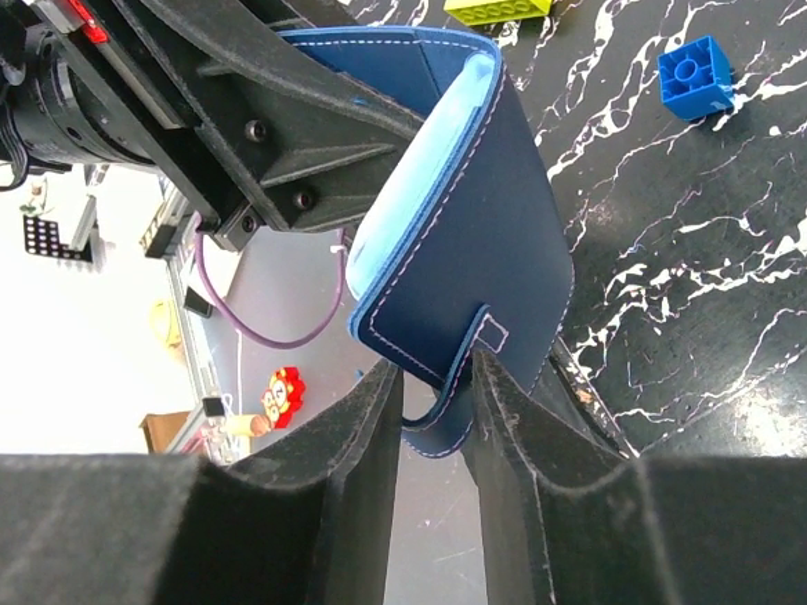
Query: hmm, the blue toy block at (690, 76)... left of my hand or right?
Result: Right.
Query: Moving forward 330 mm along where it's aimed, does the hand stay short of the blue toy block at (690, 76)? Return a boolean.
Result: False
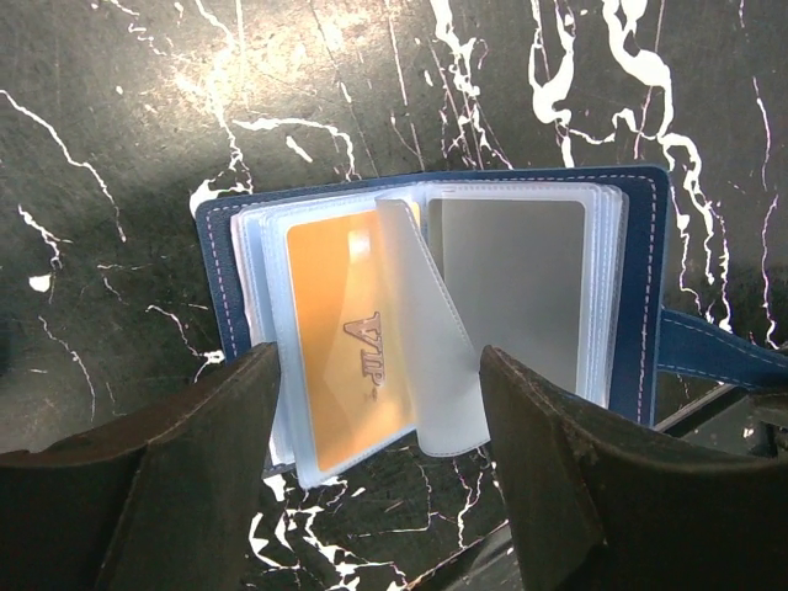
Query: hmm, the card holder at (642, 302)... left of my hand or right?
Result: Right.
